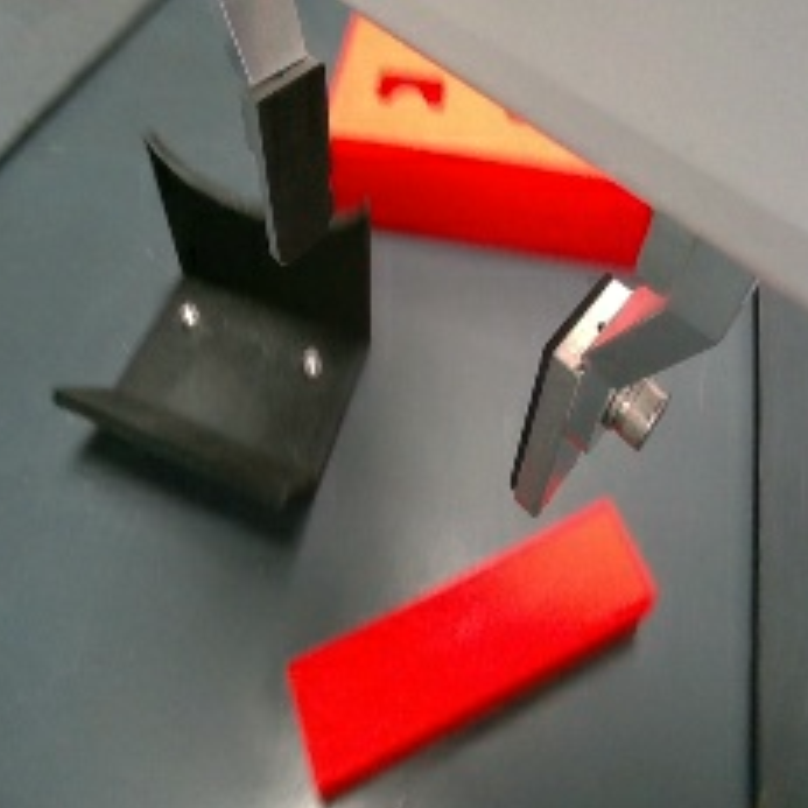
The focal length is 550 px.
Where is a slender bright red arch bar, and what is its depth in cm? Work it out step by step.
Position in the image: (369, 697)
Edge pixels: (301, 734), (643, 557)
Apparent size = √((643 − 301)² + (734 − 557)²) = 385 px
True size ≈ 15.1 cm
Depth = focal length × true size ÷ apparent size = 550 × 15.1 ÷ 385 = 21.6 cm
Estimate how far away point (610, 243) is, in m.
0.329
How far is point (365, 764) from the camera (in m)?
0.199
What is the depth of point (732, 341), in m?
0.318
